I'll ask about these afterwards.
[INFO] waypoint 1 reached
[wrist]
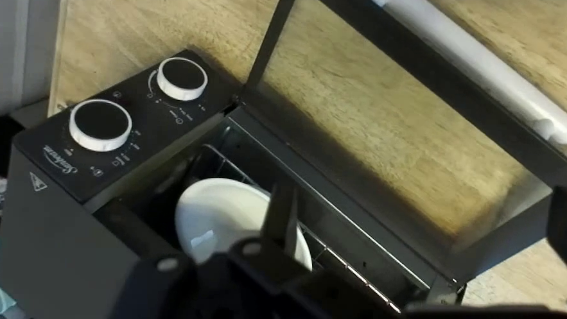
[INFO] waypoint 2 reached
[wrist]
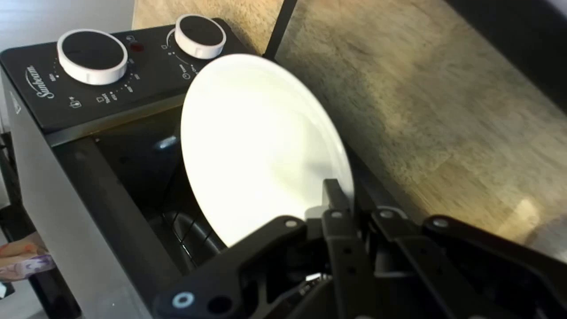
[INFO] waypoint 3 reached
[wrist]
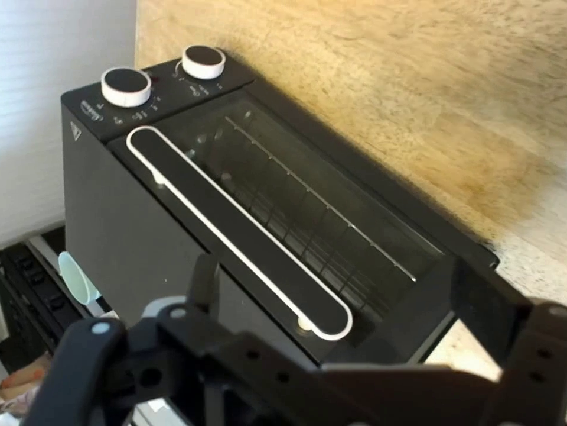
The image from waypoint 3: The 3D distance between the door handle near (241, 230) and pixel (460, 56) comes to 223 mm.
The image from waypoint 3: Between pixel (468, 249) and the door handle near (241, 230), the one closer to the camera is the door handle near (241, 230).
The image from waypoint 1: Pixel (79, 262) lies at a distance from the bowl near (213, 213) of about 108 mm.
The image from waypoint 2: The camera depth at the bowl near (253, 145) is 214 mm.
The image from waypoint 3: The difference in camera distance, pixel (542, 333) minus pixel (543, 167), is -237 mm.
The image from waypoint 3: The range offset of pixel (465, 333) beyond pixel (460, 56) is 89 mm.
